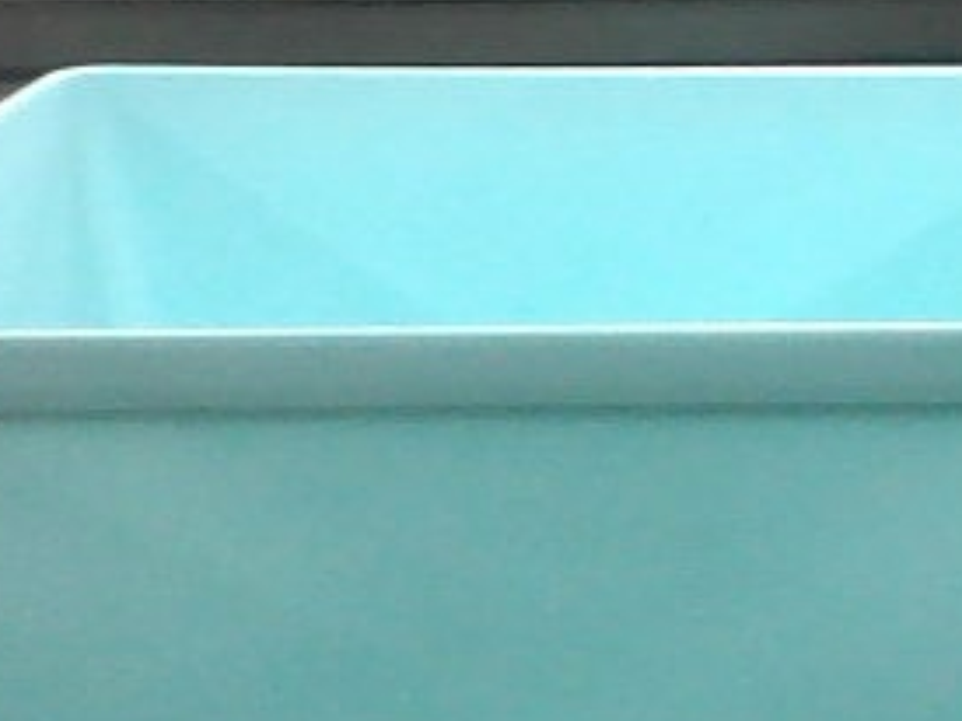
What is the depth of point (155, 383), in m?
0.28
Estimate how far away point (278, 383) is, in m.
0.28
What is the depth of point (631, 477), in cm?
29.0
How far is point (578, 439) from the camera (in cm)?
28.7
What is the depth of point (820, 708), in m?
0.31
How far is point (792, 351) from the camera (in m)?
0.28
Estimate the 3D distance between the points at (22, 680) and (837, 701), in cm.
14.5
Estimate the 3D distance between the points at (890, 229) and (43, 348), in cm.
28.9
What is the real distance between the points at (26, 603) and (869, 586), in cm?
14.6
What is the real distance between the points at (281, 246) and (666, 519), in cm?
25.1
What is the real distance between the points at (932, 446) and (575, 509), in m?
0.06
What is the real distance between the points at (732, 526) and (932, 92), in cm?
24.4
